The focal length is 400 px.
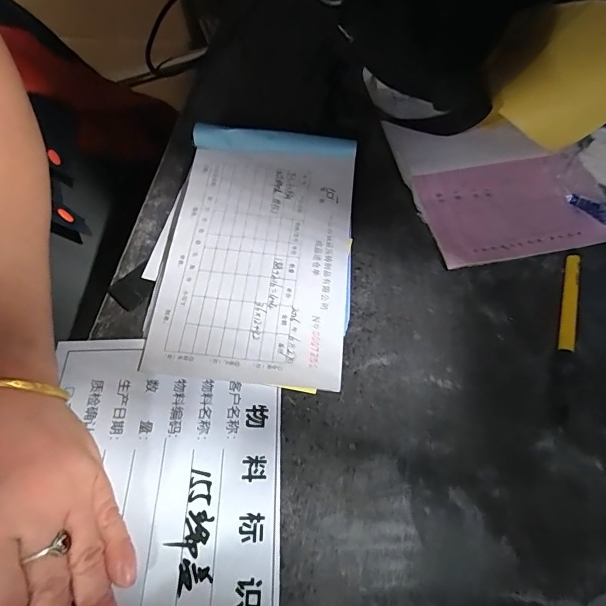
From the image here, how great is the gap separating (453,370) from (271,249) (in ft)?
0.492

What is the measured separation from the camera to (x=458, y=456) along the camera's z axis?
0.235m

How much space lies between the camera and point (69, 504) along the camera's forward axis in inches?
7.48

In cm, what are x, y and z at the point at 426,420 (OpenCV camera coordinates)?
(7.6, 7.2, 24.4)

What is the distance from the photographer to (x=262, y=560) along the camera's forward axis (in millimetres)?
209

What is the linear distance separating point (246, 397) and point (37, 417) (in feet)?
0.363

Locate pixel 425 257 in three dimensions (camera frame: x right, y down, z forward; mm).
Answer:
(93, -35, 303)

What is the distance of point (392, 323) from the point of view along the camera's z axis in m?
0.277

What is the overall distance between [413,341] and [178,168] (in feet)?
0.776

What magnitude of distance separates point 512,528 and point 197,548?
0.560 ft

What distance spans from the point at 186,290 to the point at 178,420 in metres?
0.087

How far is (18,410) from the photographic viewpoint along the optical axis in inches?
7.72

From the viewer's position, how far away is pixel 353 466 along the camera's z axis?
23.2cm

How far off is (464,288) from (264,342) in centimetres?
15.1

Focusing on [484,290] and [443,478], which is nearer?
[443,478]

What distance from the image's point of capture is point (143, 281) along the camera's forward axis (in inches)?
11.28

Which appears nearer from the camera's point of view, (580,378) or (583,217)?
(580,378)

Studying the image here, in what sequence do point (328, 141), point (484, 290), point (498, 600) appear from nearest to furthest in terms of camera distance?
1. point (498, 600)
2. point (484, 290)
3. point (328, 141)

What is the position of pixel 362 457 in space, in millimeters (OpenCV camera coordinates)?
(35, 91, 234)

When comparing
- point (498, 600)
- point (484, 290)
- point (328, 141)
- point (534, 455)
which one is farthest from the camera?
point (328, 141)

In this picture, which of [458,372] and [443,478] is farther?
[458,372]

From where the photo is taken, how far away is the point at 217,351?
0.256 metres

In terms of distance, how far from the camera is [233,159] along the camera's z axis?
32.6 cm
